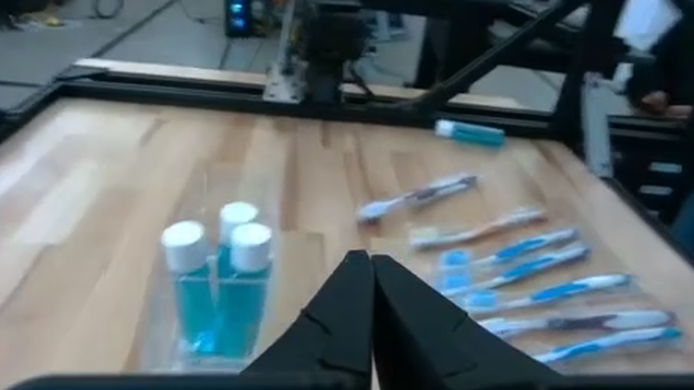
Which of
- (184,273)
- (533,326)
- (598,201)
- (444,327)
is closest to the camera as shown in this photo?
(444,327)

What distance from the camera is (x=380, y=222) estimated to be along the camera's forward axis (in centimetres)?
49.2

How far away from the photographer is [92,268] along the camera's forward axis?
1.247 feet

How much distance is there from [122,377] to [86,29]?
14.309 feet

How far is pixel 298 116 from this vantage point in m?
0.70

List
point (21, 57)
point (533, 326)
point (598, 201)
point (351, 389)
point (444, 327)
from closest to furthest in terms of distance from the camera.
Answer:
point (351, 389) < point (444, 327) < point (533, 326) < point (598, 201) < point (21, 57)

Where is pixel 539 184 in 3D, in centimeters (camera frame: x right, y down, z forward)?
(23.6, -1.3, 60.9)

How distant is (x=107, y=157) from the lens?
53.4 cm

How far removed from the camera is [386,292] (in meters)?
0.09

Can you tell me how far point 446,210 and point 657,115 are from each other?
497 mm

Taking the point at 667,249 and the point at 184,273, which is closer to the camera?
the point at 184,273

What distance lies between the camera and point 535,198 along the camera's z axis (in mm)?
579

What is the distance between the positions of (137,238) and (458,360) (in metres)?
0.41

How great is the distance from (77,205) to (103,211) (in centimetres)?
2.6

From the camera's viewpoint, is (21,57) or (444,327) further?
(21,57)

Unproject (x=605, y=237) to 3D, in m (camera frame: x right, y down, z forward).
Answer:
(0.270, 0.044, 0.520)

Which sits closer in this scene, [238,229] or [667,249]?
[238,229]

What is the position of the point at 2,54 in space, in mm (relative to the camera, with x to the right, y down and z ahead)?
(-2254, -916, 3046)

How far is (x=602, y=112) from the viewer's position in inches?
26.80

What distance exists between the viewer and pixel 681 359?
1.236 ft

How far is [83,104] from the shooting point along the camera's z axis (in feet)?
2.13

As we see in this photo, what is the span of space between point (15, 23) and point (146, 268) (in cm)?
419.7

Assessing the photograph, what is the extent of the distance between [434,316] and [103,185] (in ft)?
1.58
